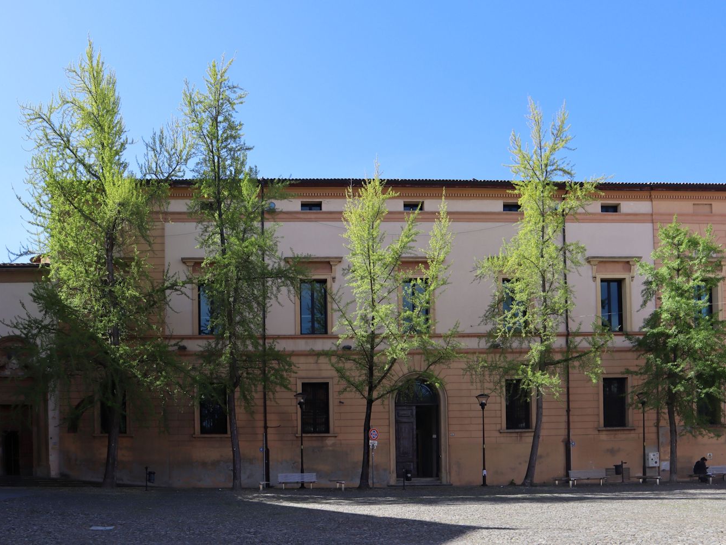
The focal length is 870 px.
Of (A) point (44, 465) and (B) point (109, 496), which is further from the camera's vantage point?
(A) point (44, 465)

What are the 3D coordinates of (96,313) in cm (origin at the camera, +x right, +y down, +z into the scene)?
(-855, 130, 2765)

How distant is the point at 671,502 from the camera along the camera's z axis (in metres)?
24.0

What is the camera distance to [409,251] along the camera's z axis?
3314cm

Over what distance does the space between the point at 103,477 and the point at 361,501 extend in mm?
11471

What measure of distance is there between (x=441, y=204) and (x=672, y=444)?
12368mm

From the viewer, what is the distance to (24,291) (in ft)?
108

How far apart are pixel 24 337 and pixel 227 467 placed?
905 centimetres

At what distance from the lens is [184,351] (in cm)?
3234

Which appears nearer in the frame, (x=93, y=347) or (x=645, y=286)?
(x=93, y=347)

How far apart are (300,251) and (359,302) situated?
4007 millimetres

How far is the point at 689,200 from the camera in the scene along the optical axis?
116ft

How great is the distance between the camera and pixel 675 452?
3246cm

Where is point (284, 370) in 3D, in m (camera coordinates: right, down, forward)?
(-2.67, 3.32, 29.39)

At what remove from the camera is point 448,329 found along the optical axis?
1324 inches

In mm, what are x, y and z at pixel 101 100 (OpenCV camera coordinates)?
(-8626, -5688, 28428)

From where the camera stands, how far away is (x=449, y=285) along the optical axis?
33.7 m

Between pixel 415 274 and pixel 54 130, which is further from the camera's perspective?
pixel 415 274

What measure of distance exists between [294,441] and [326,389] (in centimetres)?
234

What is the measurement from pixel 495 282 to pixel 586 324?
4.08 meters

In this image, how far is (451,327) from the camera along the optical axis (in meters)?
33.5
